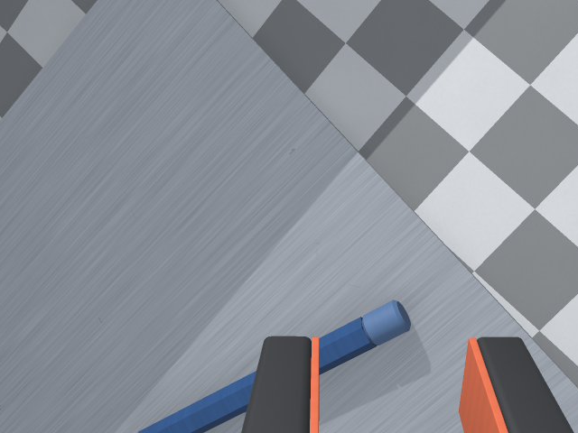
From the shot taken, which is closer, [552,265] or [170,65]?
[552,265]

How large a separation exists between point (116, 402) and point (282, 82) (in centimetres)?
12.9

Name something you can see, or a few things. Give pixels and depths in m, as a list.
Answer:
- pencil (330, 357): 0.195 m

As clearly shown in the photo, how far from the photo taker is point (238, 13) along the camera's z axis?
21.0cm

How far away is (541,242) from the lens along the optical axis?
0.604 ft

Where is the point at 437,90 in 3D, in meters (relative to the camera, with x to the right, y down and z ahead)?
(0.045, -0.038, 0.191)

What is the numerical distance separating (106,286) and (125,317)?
0.043 feet

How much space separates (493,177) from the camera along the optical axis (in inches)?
7.37

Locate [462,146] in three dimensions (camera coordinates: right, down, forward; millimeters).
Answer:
(52, -21, 190)

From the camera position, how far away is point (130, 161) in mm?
224

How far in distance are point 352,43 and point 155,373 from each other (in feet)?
0.43

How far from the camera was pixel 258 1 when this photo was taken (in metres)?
0.21

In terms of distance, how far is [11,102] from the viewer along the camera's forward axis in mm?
241

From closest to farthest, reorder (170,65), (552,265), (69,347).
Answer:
(552,265), (170,65), (69,347)

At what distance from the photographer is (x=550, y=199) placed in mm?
182

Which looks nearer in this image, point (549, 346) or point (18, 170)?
point (549, 346)

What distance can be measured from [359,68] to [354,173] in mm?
33

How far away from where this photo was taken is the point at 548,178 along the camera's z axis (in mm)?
182
